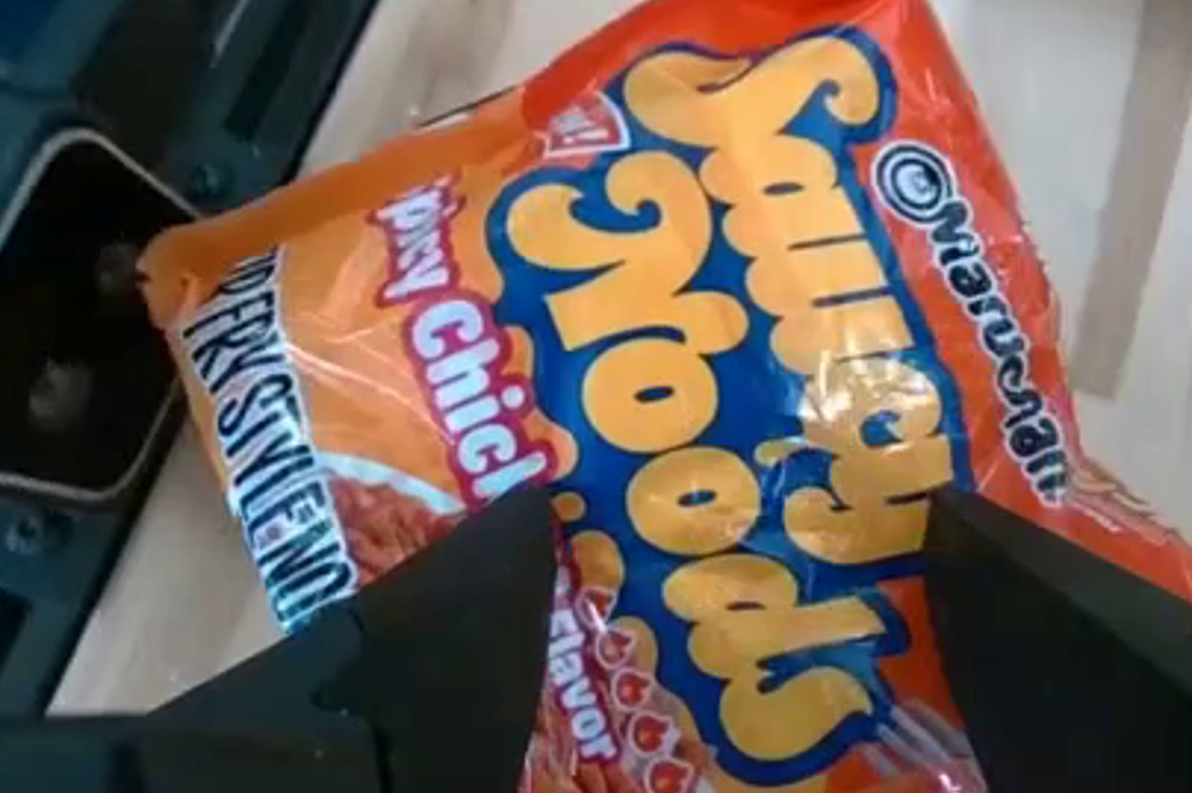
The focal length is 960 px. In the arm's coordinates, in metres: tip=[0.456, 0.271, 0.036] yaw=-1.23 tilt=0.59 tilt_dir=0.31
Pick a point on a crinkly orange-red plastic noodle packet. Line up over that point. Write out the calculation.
Crinkly orange-red plastic noodle packet: at (730, 393)
Going straight down, the gripper lands at: (756, 528)
Offset right in the image ≈ -0.004 m
Offset up in the image ≈ 0.013 m
Image right, in the arm's axes = (cos(yaw), sin(yaw)) = (cos(-1.23), sin(-1.23)) = (0.334, -0.942)
Image up, in the arm's axes = (-sin(yaw), cos(yaw)) = (0.942, 0.334)
Move = offset right × image right + offset up × image up = -0.004 × (0.334, -0.942) + 0.013 × (0.942, 0.334) = (0.011, 0.008) m
New position = tip + move = (0.456, 0.271) + (0.011, 0.008) = (0.467, 0.279) m
Length of the move = √(0.011² + 0.008²) = 0.014 m
Lined up before the move (within 0.02 m)? 0.014 < 0.02, so yes
